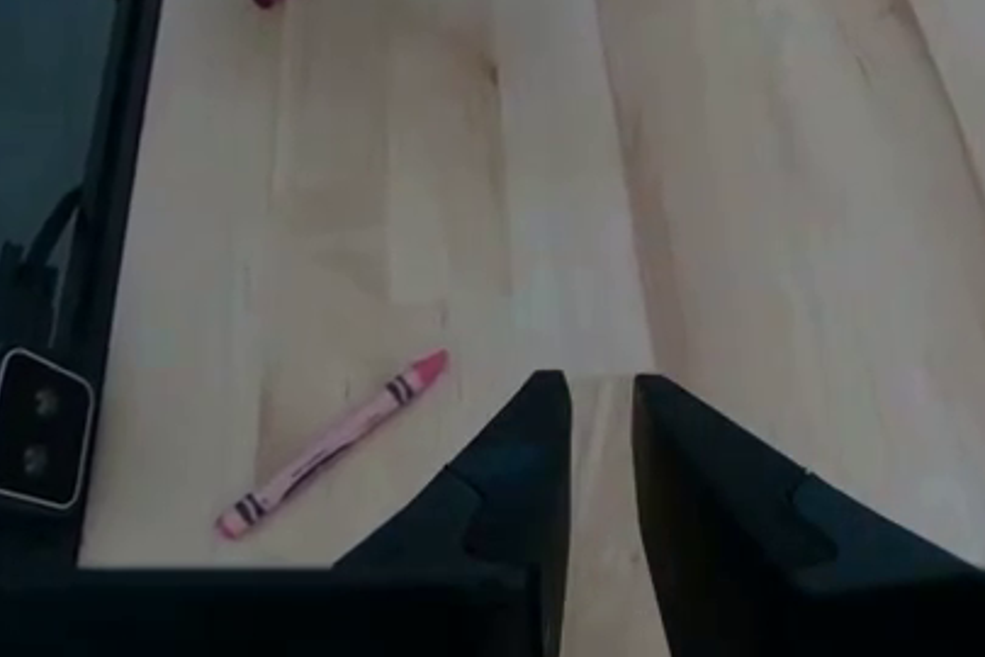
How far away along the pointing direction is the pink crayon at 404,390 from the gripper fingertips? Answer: About 0.147 m.
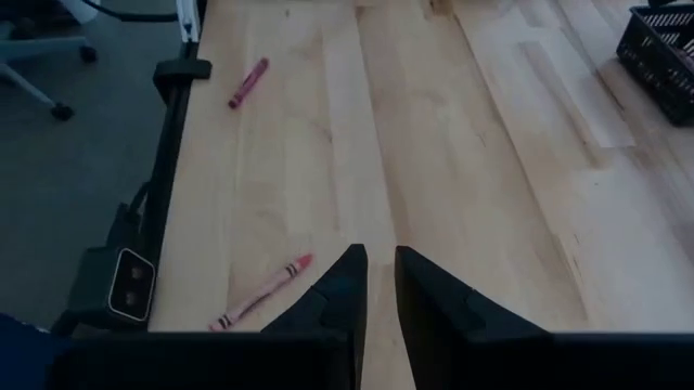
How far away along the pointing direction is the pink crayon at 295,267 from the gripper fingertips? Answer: About 0.151 m.
